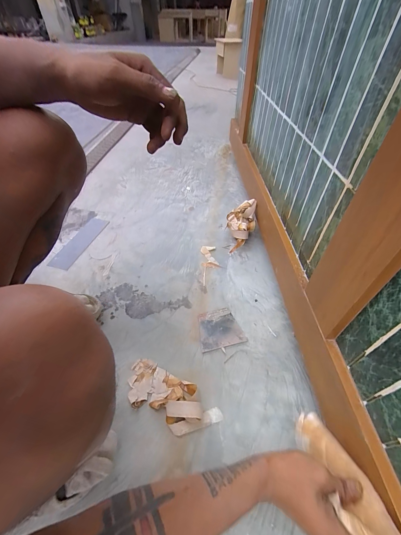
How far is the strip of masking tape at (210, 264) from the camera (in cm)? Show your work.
Opposite edges: (202, 245), (204, 287)
Real size: about 13.0 cm
Size in the image = sqrt((204 - 202)^2 + (287 - 245)^2) = 42 px
Focal length: about 240 px
Depth = focal length * real size / size in the image = 240 * 13.0 / 42 = 74.3 cm
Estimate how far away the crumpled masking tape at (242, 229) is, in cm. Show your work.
Opposite edges: (254, 199), (229, 253)
Real size: about 19.5 cm
Size in the image = sqrt((254 - 229)^2 + (253 - 199)^2) = 60 px
Depth = focal length * real size / size in the image = 240 * 19.5 / 60 = 78.0 cm
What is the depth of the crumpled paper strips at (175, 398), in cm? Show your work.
Opposite edges: (134, 364), (220, 421)
Real size: about 20.4 cm
Size in the image = sqrt((220 - 134)^2 + (421 - 364)^2) = 103 px
Depth = focal length * real size / size in the image = 240 * 20.4 / 103 = 47.5 cm
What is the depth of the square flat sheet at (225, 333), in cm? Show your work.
Opposite edges: (201, 349), (246, 337)
Real size: about 11.6 cm
Size in the image = sqrt((246 - 201)^2 + (349 - 337)^2) = 47 px
Depth = focal length * real size / size in the image = 240 * 11.6 / 47 = 59.2 cm
